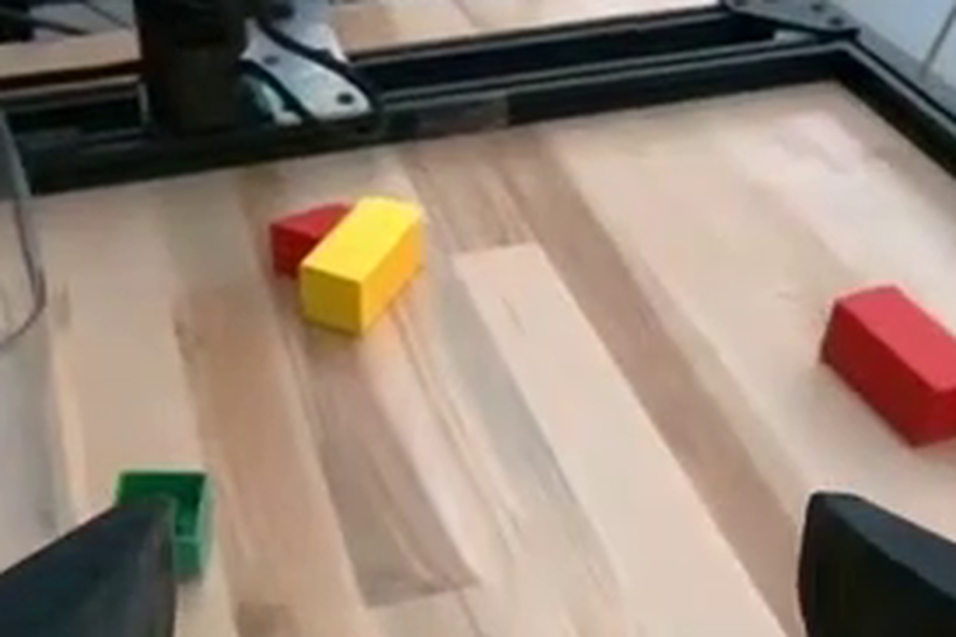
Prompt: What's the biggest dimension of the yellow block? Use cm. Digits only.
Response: 7.3

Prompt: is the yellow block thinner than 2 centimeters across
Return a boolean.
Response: false

